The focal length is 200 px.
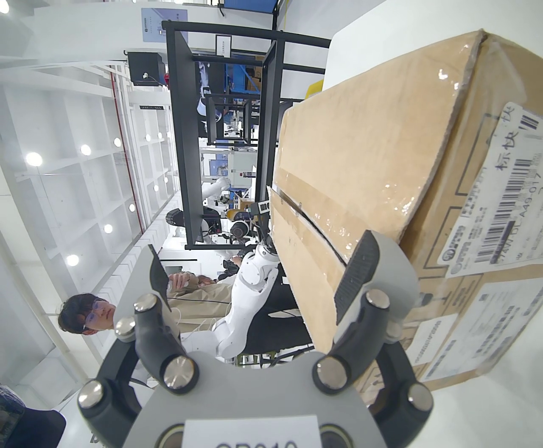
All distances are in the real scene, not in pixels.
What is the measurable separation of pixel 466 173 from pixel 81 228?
16.574ft

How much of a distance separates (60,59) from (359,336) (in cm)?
500.9

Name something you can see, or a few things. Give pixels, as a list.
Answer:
- white labels [500, 204]

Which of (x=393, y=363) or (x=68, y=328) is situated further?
(x=68, y=328)

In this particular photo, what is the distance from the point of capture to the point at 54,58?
2.826 m

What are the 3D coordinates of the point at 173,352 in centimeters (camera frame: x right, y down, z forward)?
(-2.7, 3.9, 6.4)

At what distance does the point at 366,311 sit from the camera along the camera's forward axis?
0.228 ft

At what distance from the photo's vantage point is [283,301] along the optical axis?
39.70 inches

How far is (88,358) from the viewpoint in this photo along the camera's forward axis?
2.939 meters

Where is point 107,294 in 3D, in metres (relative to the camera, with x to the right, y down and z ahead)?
(-2.993, 1.323, 3.938)

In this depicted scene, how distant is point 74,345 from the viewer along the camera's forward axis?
283.7 cm

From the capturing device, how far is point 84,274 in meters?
3.808

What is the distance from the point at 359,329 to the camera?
0.067m

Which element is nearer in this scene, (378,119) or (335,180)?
(378,119)

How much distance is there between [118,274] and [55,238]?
134.5 centimetres

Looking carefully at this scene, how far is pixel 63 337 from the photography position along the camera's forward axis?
2789mm

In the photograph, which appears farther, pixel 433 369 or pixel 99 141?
pixel 99 141

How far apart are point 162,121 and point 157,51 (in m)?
2.174
